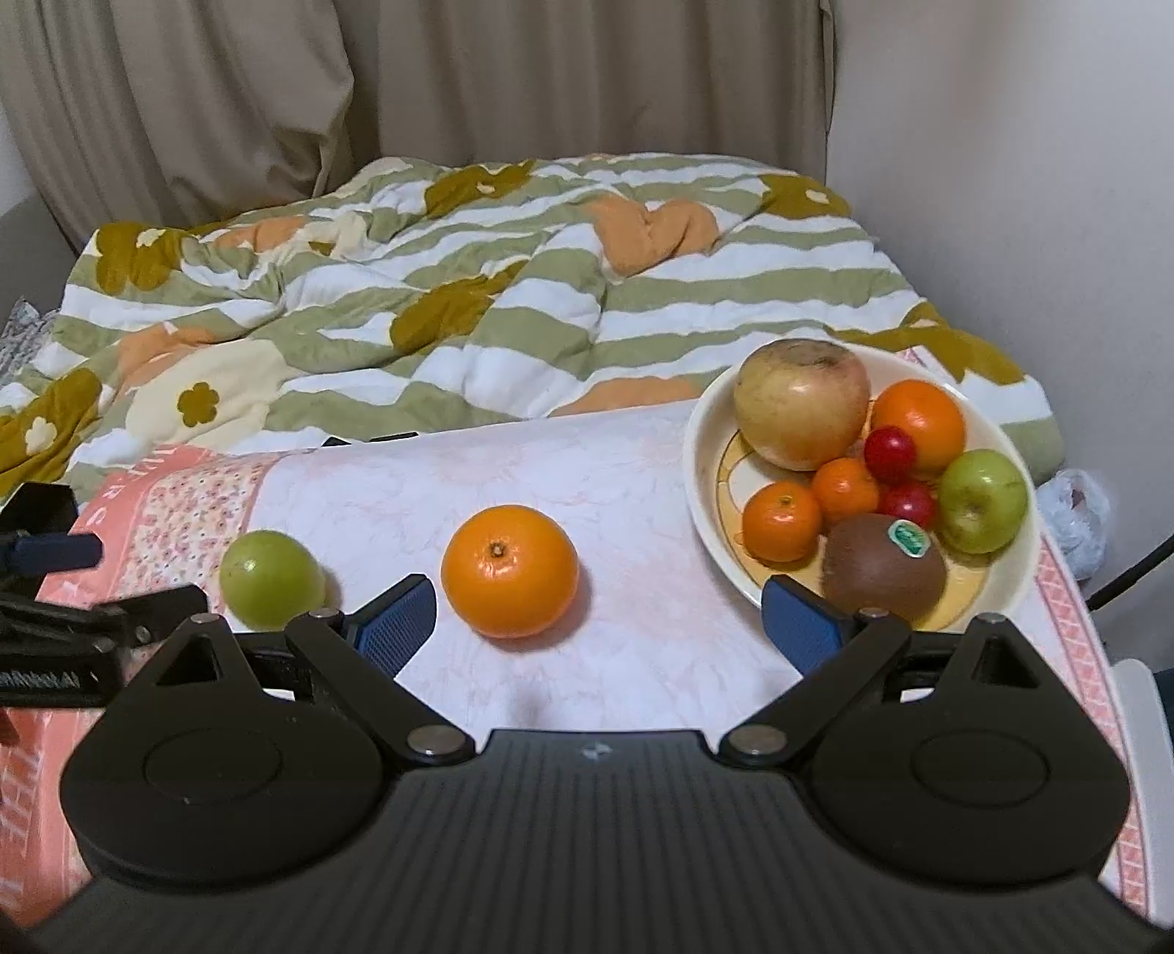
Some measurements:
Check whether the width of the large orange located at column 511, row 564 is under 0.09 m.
yes

